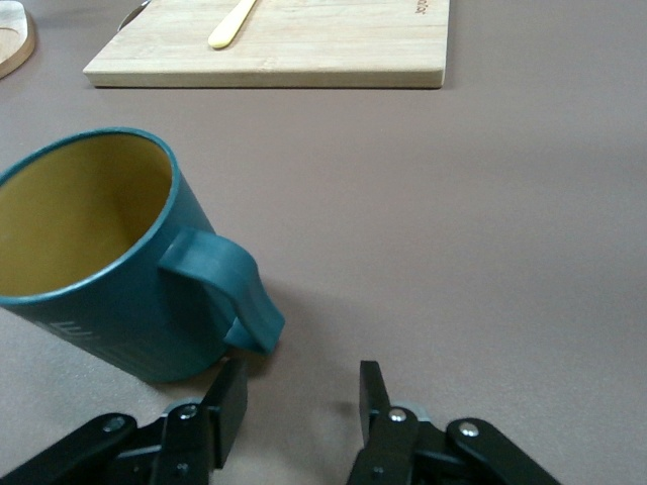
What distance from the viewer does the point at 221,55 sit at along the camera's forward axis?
0.349 metres

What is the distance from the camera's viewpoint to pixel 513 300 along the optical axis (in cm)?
19.9

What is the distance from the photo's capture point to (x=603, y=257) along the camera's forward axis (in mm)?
206

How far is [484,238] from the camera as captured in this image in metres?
0.222

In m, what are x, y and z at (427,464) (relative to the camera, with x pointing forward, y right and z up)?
(0.105, 0.027, -0.059)

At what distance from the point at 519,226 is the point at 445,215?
0.041 m

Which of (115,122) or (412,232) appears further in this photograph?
(115,122)

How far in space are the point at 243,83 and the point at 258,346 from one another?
0.249 metres

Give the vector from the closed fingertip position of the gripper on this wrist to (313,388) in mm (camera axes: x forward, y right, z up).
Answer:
(22, 4, -5)

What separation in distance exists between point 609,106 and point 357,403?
0.266 metres

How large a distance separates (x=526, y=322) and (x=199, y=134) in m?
0.265

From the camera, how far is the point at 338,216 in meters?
0.245

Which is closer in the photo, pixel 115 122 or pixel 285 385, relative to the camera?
pixel 285 385

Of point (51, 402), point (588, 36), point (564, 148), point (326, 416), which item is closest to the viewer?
point (326, 416)

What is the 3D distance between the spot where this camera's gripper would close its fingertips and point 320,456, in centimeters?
3.0

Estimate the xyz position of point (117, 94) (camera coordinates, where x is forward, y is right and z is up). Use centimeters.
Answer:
(36.4, -19.6, 14.3)

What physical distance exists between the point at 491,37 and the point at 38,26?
1.728 ft

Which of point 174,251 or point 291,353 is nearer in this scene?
point 174,251

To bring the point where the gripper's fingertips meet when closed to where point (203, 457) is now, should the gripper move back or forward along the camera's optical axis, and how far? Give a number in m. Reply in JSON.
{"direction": "back", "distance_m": 0.072}

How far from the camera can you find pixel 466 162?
0.847ft

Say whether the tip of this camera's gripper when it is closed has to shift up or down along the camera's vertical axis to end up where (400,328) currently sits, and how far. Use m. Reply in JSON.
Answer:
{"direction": "up", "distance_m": 0.021}

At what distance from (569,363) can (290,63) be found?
29.2cm

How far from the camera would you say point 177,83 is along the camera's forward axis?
35.3 cm

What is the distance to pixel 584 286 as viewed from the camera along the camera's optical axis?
19.8 centimetres

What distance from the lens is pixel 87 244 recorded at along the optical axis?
191 millimetres

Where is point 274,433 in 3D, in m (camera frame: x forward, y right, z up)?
(0.177, -0.024, -0.085)

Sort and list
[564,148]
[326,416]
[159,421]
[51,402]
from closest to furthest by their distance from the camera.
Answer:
[159,421] → [326,416] → [51,402] → [564,148]
